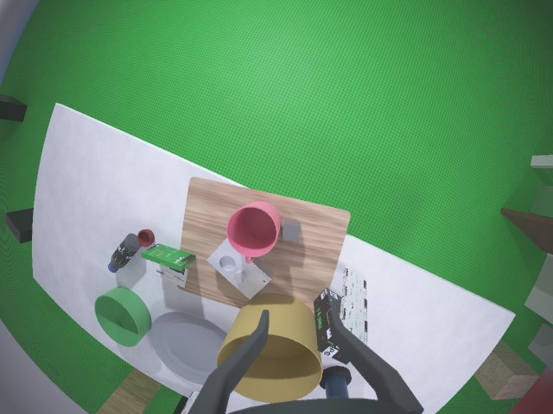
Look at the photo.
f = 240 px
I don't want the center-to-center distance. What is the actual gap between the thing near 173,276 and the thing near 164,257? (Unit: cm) about 1.9 cm
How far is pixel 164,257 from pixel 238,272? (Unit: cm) about 16.5 cm
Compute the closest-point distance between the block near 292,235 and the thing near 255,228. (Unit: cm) about 0.6 cm
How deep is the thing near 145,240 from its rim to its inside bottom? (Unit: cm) about 1.4 cm
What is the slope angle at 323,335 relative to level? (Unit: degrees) about 90 degrees
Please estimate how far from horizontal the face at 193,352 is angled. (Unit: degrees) about 0 degrees
